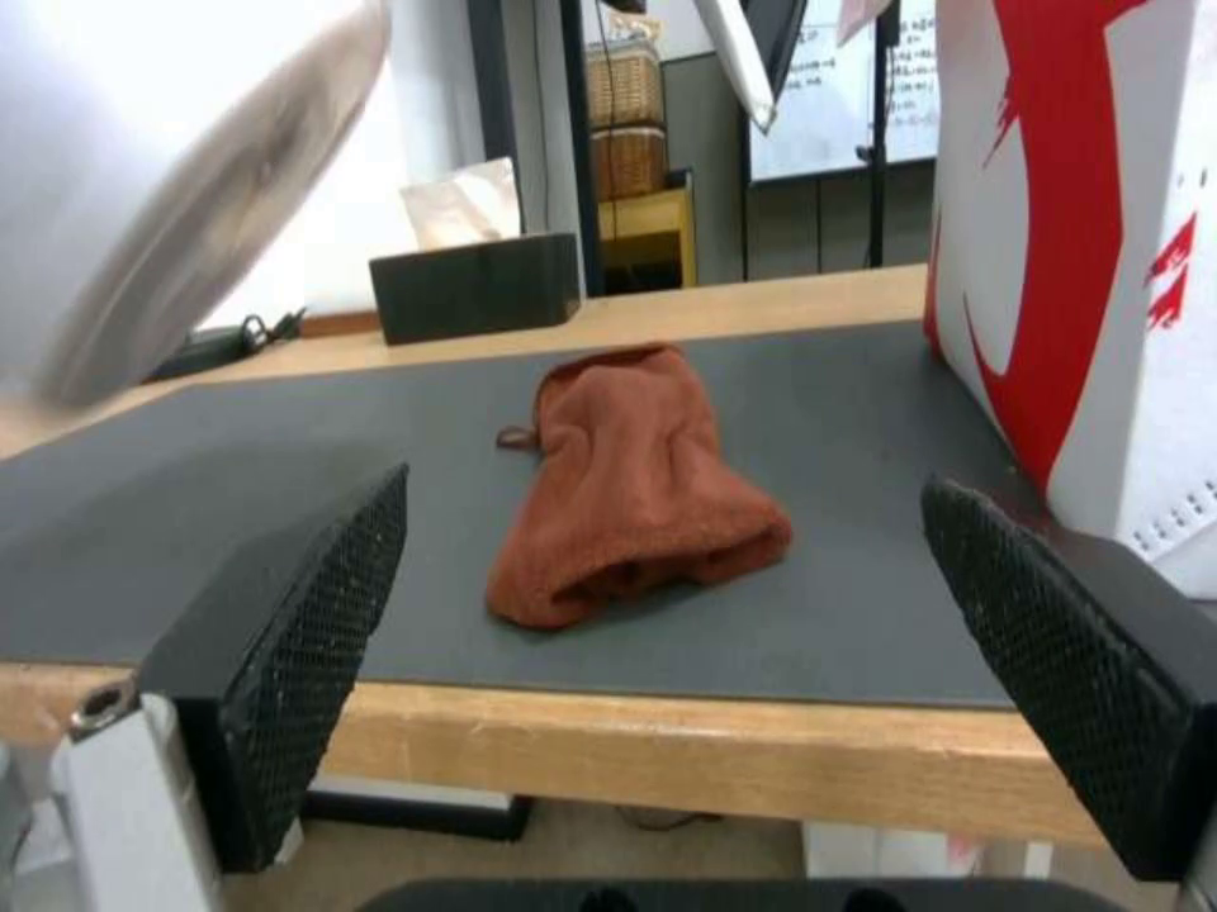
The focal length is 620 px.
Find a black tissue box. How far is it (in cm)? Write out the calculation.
Position in the image: (496, 286)
Endpoints: (377, 303), (577, 275)
Size in the image = √((577 − 377)² + (303 − 275)²) = 202 px
Physical size ≈ 24.8 cm
Distance from the camera = focal length × physical size / size in the image = 620 × 24.8 / 202 = 76.1 cm
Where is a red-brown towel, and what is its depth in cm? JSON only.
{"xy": [635, 504], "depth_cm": 22.8}
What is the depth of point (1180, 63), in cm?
16.6
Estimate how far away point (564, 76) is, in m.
1.31
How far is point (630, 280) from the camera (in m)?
2.65
